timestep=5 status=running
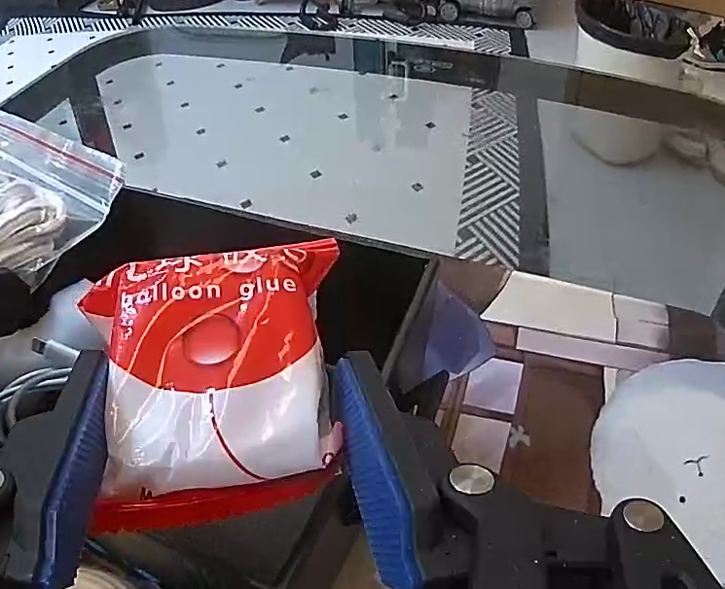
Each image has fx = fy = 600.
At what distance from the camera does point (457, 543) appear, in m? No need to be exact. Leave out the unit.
0.07
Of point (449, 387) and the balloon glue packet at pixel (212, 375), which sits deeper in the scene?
point (449, 387)
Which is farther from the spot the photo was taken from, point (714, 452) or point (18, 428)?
point (714, 452)
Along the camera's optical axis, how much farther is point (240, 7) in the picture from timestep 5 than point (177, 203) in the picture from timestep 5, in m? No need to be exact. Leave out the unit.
1.62
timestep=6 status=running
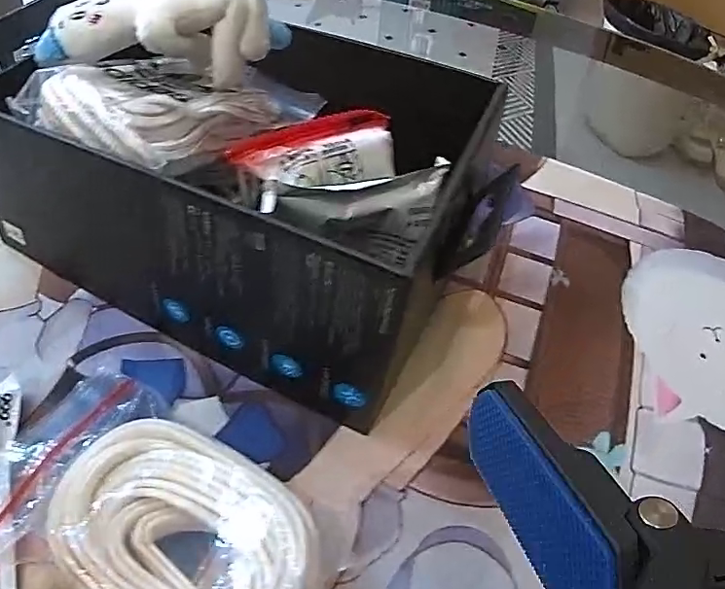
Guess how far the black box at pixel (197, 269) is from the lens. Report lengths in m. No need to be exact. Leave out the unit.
0.17
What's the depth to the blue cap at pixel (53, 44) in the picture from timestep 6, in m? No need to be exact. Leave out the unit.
0.19
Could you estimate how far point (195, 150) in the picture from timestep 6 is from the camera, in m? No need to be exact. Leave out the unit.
0.18
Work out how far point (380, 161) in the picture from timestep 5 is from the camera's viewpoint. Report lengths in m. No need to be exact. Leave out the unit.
0.40
